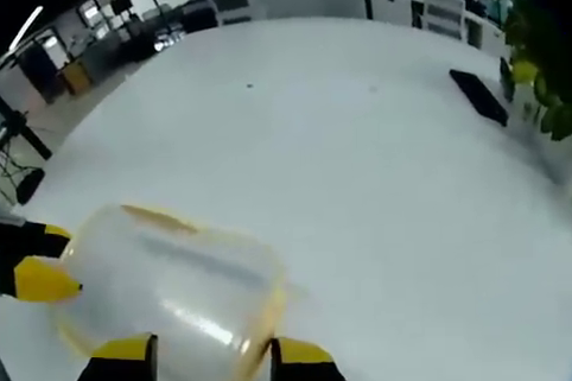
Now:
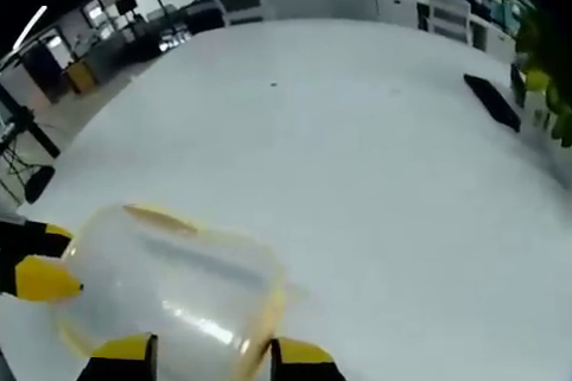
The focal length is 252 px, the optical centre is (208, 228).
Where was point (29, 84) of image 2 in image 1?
[24, 85]
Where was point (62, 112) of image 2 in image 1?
[57, 112]
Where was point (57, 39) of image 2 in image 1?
[53, 40]
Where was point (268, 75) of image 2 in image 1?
[259, 74]
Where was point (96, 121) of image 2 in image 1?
[88, 123]
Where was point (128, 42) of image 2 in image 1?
[124, 41]
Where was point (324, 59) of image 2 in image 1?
[311, 58]
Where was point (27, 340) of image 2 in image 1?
[20, 337]
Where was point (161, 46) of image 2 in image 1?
[157, 46]
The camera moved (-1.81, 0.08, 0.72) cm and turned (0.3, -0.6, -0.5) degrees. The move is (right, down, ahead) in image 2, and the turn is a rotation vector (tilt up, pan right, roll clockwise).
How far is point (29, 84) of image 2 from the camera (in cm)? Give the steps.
Match in image 1: (24, 85)
Lens distortion: too large to triangulate
Depth: about 355.2 cm
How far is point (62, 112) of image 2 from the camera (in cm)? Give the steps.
Match in image 1: (57, 112)
Lens distortion: too large to triangulate
Depth: about 378.4 cm
